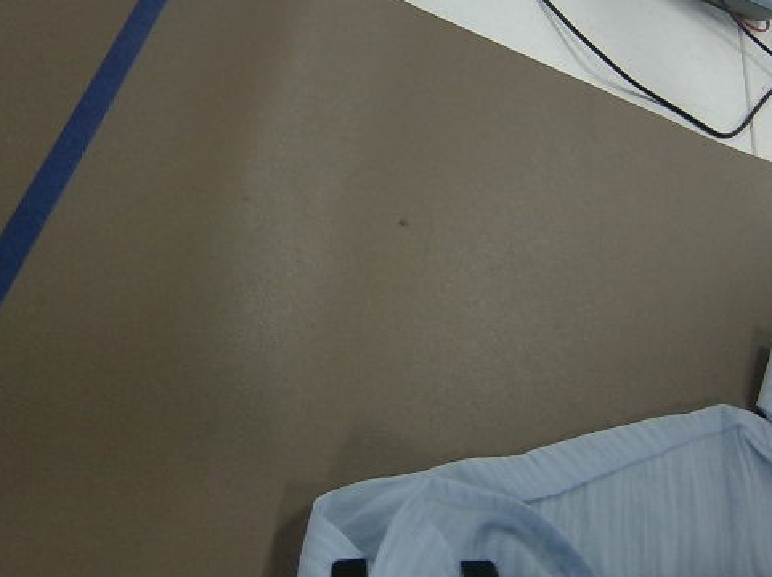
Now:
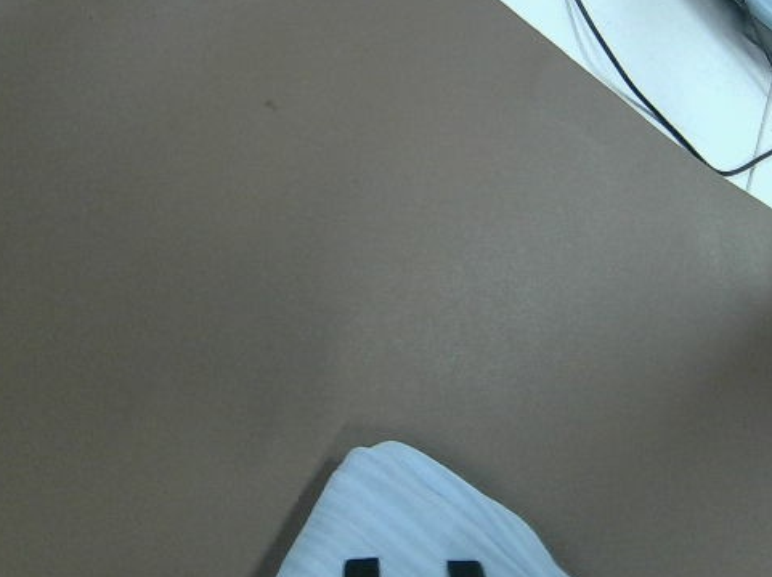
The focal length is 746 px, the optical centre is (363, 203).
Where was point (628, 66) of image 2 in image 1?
[622, 63]
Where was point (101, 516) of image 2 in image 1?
out of view
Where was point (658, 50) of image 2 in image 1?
[639, 39]
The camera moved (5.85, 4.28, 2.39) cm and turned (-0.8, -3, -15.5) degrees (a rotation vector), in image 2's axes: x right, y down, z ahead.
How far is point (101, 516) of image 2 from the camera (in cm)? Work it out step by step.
Same point in image 1: out of view, so can't triangulate
Depth ≈ 19.6 cm
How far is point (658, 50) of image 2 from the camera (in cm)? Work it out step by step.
Same point in image 1: (639, 39)
Lens distortion: small
Without the rotation = (639, 39) rotated by (0.8, 3, 15.5) degrees = (721, 112)
Shift in x = 721 - 658 = 63 px
Pixels from centre = 721 - 363 = 358 px
Depth = (focal length · move right - pixels from centre · move ahead) / shift = (746 · 5.85 - 358 · 2.39) / 63 = (4364.1 - 855.62) / 63 = 3508.48 / 63 = 55.7 cm
